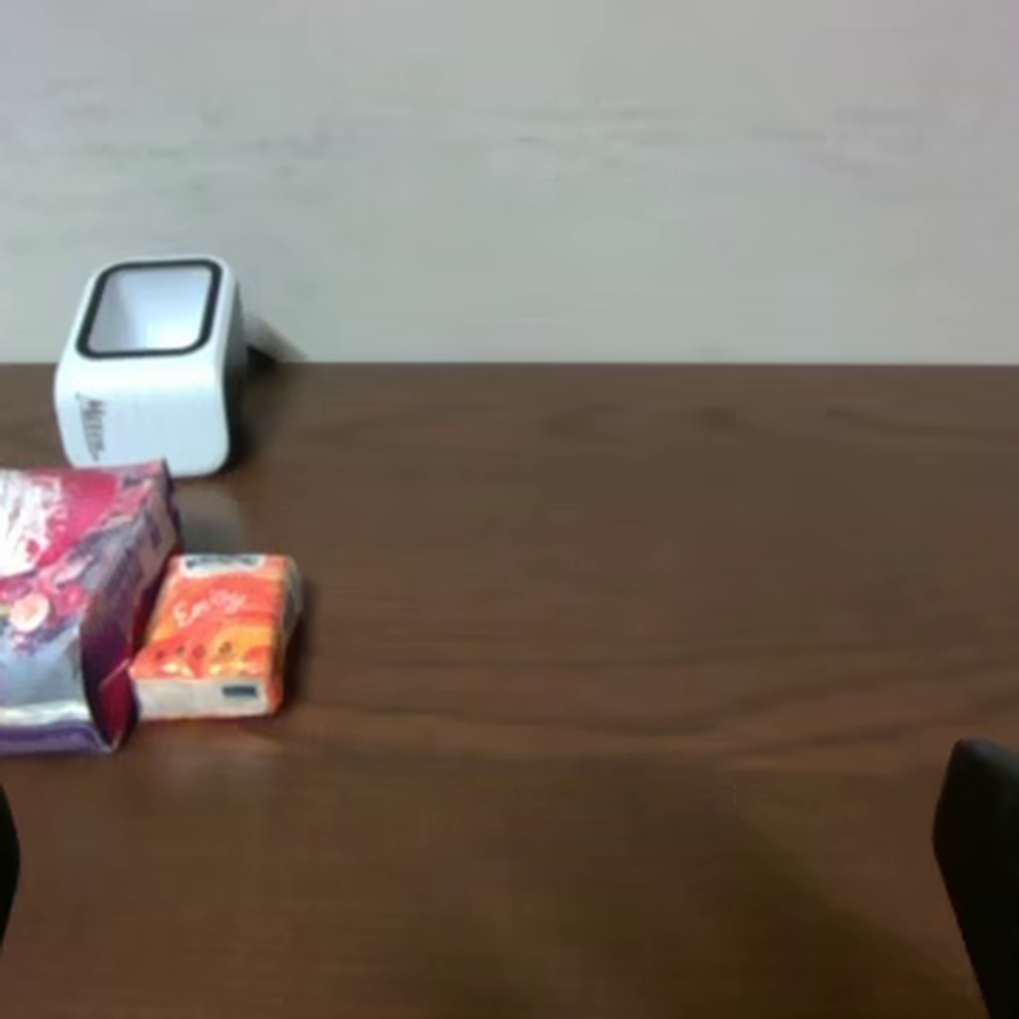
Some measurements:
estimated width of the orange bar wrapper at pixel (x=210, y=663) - 5.2 cm
